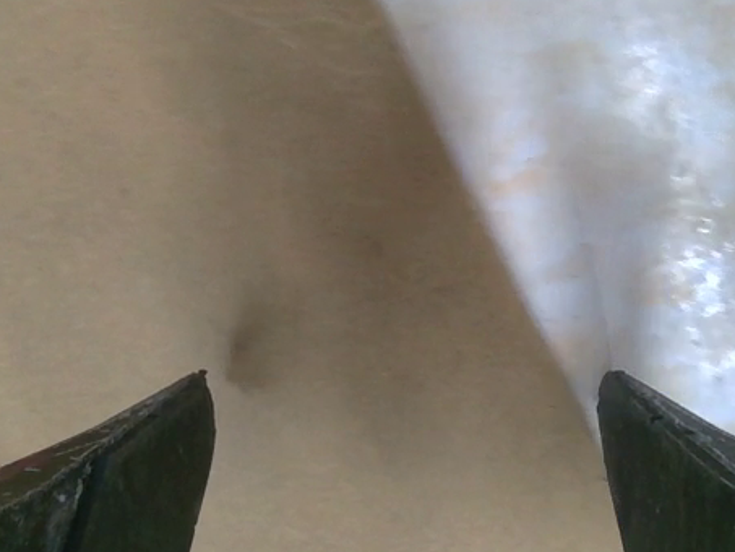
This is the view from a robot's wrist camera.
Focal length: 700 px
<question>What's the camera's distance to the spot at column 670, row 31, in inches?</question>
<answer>5.0</answer>
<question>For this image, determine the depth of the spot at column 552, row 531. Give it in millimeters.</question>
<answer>159</answer>
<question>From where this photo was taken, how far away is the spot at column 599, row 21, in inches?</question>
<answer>5.0</answer>
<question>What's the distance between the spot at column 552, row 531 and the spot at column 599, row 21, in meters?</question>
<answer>0.111</answer>
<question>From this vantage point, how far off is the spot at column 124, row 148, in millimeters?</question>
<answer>150</answer>
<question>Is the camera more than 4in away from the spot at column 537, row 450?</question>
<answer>yes</answer>
